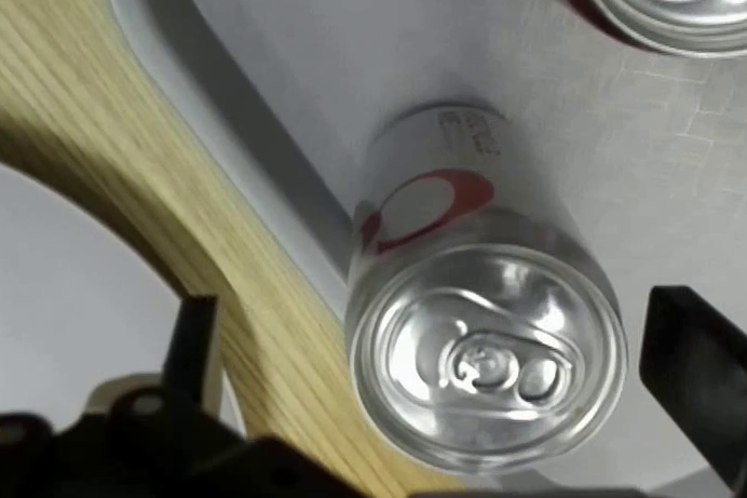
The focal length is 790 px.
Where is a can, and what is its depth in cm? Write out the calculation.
Position in the image: (486, 342)
Edges: (345, 319), (591, 258)
Span in pixels = √((591 − 345)² + (319 − 258)²) = 253 px
True span ≈ 5.0 cm
Depth = focal length × true span / span in pixels = 790 × 5.0 / 253 = 15.6 cm
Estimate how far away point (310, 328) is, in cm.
28.4
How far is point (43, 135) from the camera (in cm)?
26.5
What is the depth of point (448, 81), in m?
0.240
